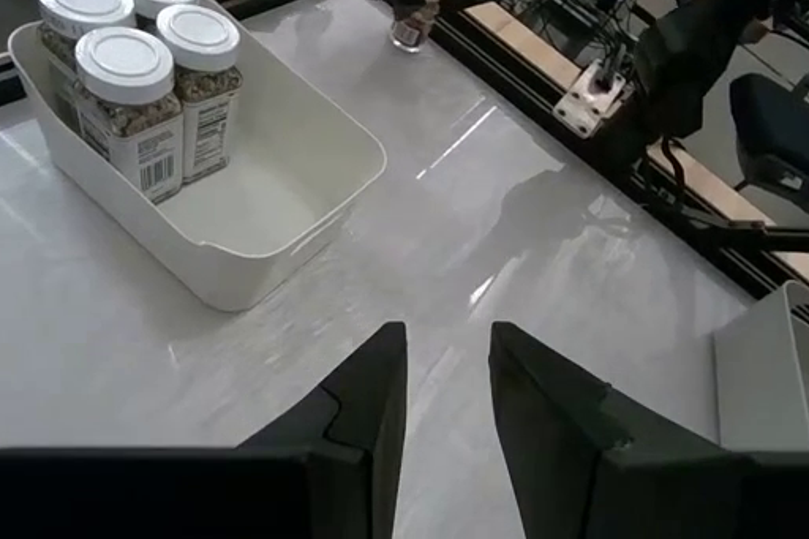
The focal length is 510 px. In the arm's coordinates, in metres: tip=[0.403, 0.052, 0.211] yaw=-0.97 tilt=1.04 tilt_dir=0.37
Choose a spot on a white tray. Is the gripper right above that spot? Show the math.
White tray: at (250, 222)
Spot straight below the gripper: (277, 524)
Offset right in the picture ≈ -0.050 m
Offset up in the picture ≈ 0.186 m
Picture right, in the arm's axes = (cos(yaw), sin(yaw)) = (cos(-0.97), sin(-0.97)) = (0.565, -0.825)
Picture up, in the arm's axes = (-sin(yaw), cos(yaw)) = (0.825, 0.565)
Move = offset right × picture right + offset up × picture up = -0.050 × (0.565, -0.825) + 0.186 × (0.825, 0.565) = (0.125, 0.146) m
New position = tip + move = (0.403, 0.052) + (0.125, 0.146) = (0.528, 0.198) m
Distance to move = √(0.125² + 0.146²) = 0.192 m
Lined up (within 0.02 m)? 0.192 ≥ 0.02, so no
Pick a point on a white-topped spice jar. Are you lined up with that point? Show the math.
White-topped spice jar: at (84, 3)
Spot straight below the gripper: (277, 524)
Offset right in the picture ≈ -0.153 m
Offset up in the picture ≈ 0.210 m
Picture right, in the arm's axes = (cos(yaw), sin(yaw)) = (cos(-0.97), sin(-0.97)) = (0.565, -0.825)
Picture up, in the arm's axes = (-sin(yaw), cos(yaw)) = (0.825, 0.565)
Move = offset right × picture right + offset up × picture up = -0.153 × (0.565, -0.825) + 0.210 × (0.825, 0.565) = (0.087, 0.245) m
New position = tip + move = (0.403, 0.052) + (0.087, 0.245) = (0.490, 0.297) m
Distance to move = √(0.087² + 0.245²) = 0.260 m
Lined up (within 0.02 m)? 0.260 ≥ 0.02, so no
